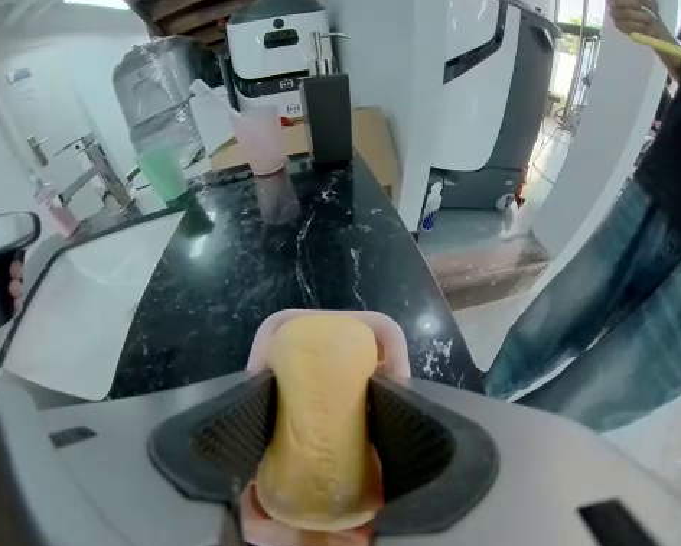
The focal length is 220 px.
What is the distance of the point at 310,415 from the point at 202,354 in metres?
0.10

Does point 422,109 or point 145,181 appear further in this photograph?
point 145,181

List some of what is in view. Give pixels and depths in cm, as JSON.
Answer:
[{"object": "black dispenser", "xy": [329, 117], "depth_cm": 26.2}, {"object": "pink soap dish", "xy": [396, 343], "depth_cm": 11.6}, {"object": "pink cup", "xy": [260, 137], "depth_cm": 28.3}]

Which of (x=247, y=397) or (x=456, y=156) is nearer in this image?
(x=247, y=397)

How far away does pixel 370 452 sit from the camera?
0.302ft

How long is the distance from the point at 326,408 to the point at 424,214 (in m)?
0.98

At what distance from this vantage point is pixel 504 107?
2.208 ft

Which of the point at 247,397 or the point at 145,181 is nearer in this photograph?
the point at 247,397

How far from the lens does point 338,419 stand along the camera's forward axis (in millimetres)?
92

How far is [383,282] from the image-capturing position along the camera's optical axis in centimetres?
17.7

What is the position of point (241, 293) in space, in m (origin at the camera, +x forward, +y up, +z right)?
(0.177, -0.019, -0.086)

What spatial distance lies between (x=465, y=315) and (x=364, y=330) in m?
1.12

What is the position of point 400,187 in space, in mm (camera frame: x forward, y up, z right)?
(704, 292, 207)

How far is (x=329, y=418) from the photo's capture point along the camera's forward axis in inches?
3.60

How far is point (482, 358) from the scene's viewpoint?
896 mm

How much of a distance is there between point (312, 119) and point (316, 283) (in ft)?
0.77

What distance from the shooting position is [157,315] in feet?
0.54

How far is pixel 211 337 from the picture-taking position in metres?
0.15
